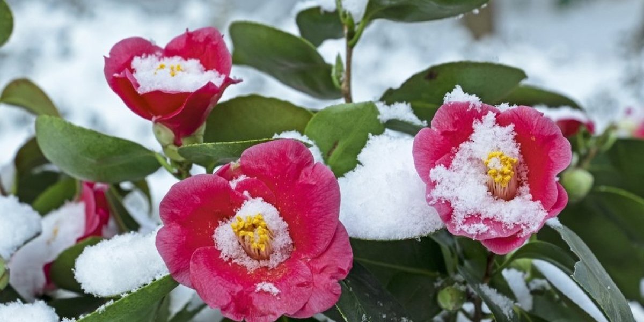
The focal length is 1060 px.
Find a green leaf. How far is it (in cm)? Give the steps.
Position in the image: (453, 77)
Edge pixels: (380, 99), (524, 74)
Size in pixels = √((524 − 380)² + (99 − 74)²) = 146 px
Real size ≈ 6.9 cm
Distance from the camera = focal length × real size ÷ size in pixels = 1060 × 6.9 ÷ 146 = 50.1 cm
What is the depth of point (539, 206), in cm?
40.6
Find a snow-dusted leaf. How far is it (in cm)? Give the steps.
Position in the image: (93, 152)
Edge pixels: (36, 134), (154, 170)
Size in pixels = √((154 − 36)² + (170 − 134)²) = 123 px
Real size ≈ 5.7 cm
Distance from the camera = focal length × real size ÷ size in pixels = 1060 × 5.7 ÷ 123 = 49.1 cm
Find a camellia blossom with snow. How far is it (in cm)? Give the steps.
Position in the image: (492, 170)
Edge pixels: (431, 122), (551, 217)
Size in pixels = √((551 − 431)² + (217 − 122)²) = 153 px
Real size ≈ 5.9 cm
Distance from the camera = focal length × real size ÷ size in pixels = 1060 × 5.9 ÷ 153 = 40.9 cm
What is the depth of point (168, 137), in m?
0.461
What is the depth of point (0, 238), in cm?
47.7
